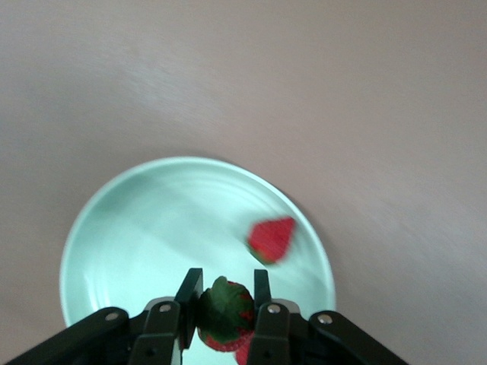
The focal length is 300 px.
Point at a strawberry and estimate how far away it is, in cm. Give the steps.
Pixel: (271, 236)
Edge pixels: (269, 219), (277, 261)
Apparent span = √((277 - 269)² + (261 - 219)²) = 43 px
Real span ≈ 2.8 cm
Depth = focal length · real span / apparent span = 300 · 2.8 / 43 = 19.5 cm
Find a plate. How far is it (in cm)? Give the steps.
Pixel: (176, 214)
Edge pixels: (66, 242), (316, 235)
Apparent span = √((316 - 66)² + (242 - 235)²) = 250 px
Real span ≈ 18.2 cm
Depth = focal length · real span / apparent span = 300 · 18.2 / 250 = 21.8 cm
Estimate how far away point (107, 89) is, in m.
0.234
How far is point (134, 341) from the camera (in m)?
0.105
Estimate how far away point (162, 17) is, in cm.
22.5
